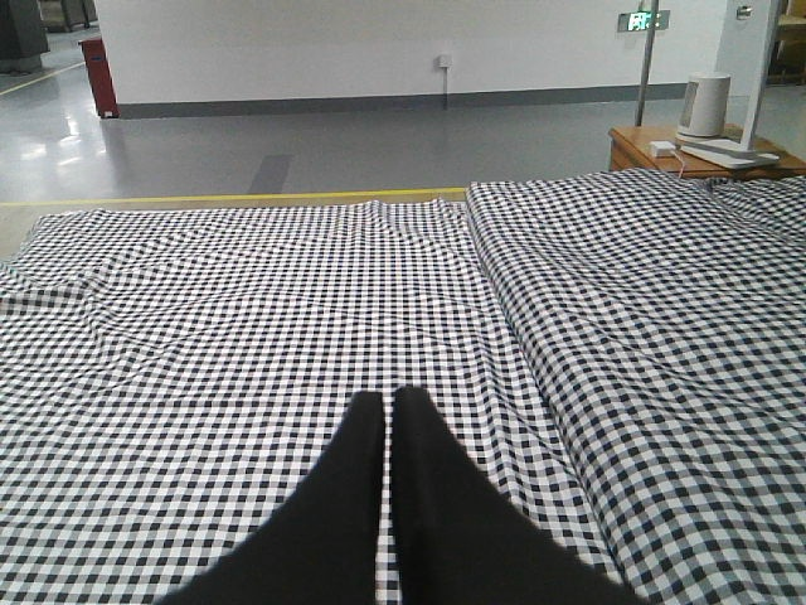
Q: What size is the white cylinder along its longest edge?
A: 0.6 feet
